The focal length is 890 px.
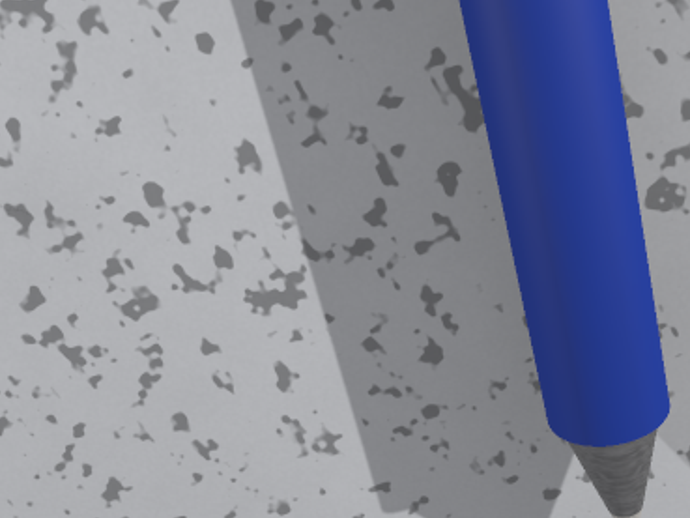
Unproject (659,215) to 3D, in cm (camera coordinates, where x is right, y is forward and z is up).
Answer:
(4.7, 12.9, 0.6)

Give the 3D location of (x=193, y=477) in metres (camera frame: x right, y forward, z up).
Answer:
(-0.025, 0.158, -0.038)

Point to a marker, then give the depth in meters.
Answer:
(554, 116), 0.107 meters

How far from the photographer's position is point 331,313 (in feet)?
0.468

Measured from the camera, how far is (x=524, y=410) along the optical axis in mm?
144

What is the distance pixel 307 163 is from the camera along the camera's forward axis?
0.134 m

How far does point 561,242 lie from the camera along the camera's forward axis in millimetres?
113

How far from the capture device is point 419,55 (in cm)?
12.5

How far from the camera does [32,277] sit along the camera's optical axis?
0.484ft

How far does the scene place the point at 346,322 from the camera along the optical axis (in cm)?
14.3

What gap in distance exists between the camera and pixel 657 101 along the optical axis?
0.402 ft
